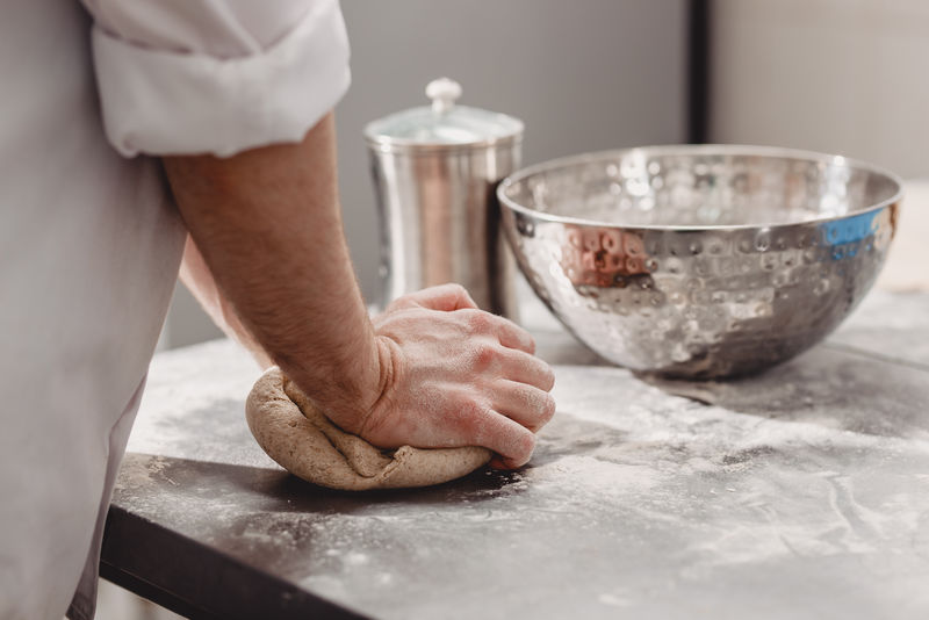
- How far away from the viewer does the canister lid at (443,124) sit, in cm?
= 122.1
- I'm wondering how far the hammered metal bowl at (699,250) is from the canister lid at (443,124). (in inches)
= 10.1
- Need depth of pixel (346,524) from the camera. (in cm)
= 93.9
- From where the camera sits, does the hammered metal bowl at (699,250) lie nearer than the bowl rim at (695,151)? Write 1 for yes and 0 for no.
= 1
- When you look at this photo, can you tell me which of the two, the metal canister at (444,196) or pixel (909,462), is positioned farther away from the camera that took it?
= metal canister at (444,196)
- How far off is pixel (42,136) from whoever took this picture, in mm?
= 858
